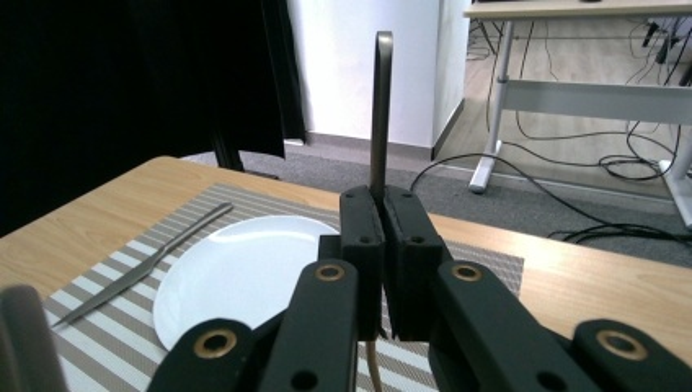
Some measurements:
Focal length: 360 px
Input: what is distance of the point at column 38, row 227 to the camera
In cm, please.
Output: 49.8
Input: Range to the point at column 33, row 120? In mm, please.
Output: 1033
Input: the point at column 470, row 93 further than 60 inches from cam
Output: yes
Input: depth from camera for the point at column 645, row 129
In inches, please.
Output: 74.7
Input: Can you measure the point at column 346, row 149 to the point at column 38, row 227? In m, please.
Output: 1.621
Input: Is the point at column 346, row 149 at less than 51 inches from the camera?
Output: no
